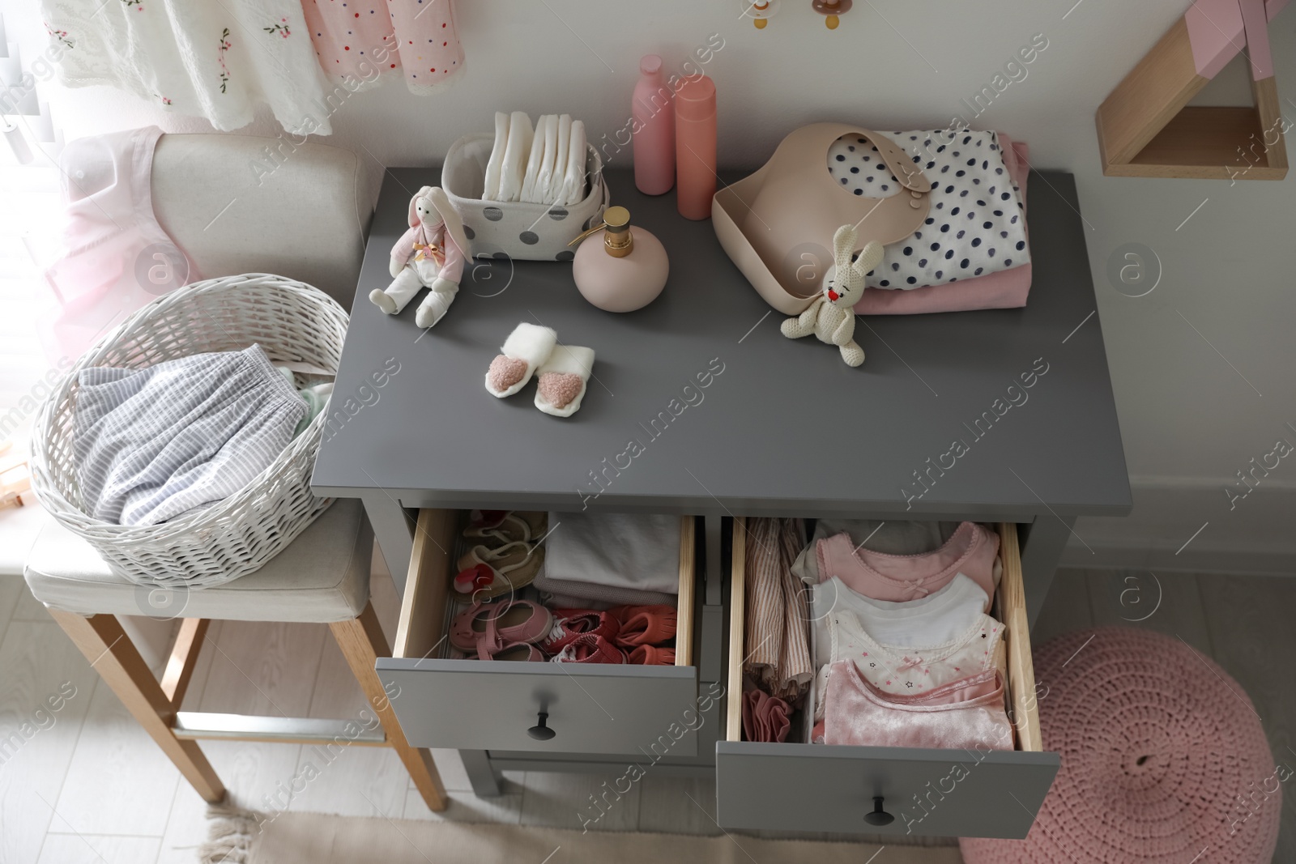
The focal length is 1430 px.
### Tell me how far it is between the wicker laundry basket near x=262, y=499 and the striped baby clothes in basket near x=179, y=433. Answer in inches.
6.9in

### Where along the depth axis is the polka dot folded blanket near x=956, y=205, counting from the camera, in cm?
177.1cm

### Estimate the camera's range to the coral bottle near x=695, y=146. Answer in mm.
1804mm

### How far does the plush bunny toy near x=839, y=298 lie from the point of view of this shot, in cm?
171.1cm

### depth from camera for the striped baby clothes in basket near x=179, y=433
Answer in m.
1.831m

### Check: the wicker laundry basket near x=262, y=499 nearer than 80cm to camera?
no

